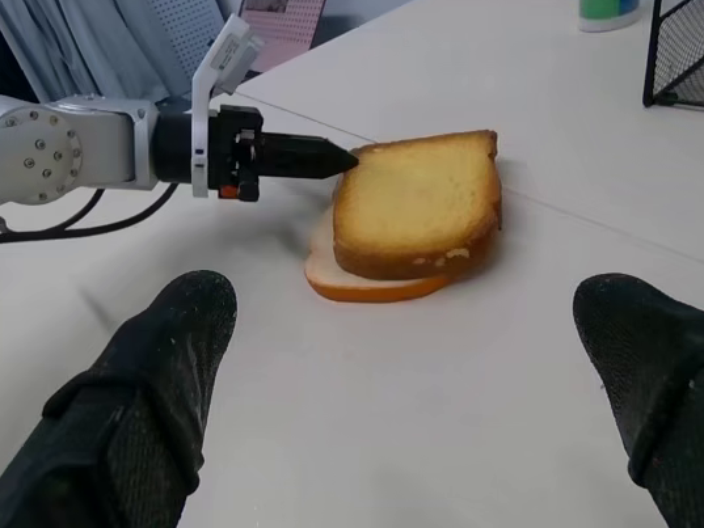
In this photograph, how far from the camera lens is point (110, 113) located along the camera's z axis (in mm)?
313

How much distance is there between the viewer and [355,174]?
367 millimetres

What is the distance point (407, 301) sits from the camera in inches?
11.89

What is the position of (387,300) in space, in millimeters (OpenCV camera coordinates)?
(21, 22, 305)

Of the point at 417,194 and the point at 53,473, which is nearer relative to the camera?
the point at 53,473

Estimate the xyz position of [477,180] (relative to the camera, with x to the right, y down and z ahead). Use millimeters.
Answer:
(79, -53, 327)

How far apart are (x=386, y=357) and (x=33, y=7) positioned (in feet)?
4.116

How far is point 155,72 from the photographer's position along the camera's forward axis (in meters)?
1.291

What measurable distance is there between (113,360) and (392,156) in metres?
0.324

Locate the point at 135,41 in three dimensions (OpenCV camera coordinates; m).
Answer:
(-0.526, -0.542, 1.250)

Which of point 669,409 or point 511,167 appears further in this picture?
point 511,167

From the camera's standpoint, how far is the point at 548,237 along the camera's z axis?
0.312 m

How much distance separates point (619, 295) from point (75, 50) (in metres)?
1.380

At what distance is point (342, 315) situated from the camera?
308 mm

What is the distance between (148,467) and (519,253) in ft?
0.900

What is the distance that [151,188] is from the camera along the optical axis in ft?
1.104

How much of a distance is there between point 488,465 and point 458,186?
0.174m

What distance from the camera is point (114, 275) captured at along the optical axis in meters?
0.401

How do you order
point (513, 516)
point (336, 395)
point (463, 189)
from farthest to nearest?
point (463, 189)
point (336, 395)
point (513, 516)

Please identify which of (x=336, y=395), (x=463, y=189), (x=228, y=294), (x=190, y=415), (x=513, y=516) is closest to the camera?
(x=190, y=415)

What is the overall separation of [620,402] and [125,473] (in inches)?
3.01

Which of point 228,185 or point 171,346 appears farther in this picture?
point 228,185

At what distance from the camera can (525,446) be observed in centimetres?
21.7
